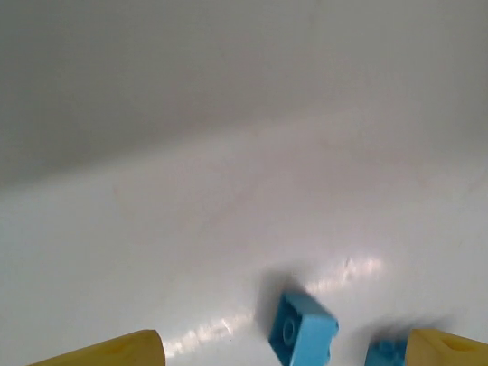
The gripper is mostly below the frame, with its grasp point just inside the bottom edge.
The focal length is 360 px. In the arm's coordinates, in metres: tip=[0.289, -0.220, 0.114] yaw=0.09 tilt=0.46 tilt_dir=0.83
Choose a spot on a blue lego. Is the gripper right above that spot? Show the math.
Blue lego: pixel (305, 329)
Spot straight below the gripper: (219, 259)
Error right in the picture ~ 0.035 m
Error up in the picture ~ -0.030 m
Picture right, in the arm's axes = (cos(yaw), sin(yaw)) = (cos(0.09), sin(0.09)) = (0.996, 0.090)
Picture up, in the arm's axes = (-sin(yaw), cos(yaw)) = (-0.090, 0.996)
Move = error right * picture right + error up * picture up = 0.035 * (0.996, 0.090) + (-0.030) * (-0.090, 0.996) = (0.038, -0.027) m
Goal = tip + move = (0.289, -0.220) + (0.038, -0.027) = (0.327, -0.247) m
Distance to move = sqrt(0.038**2 + (-0.027)**2) = 0.047 m
Lined up (within 0.02 m)? 0.047 >= 0.02, so no
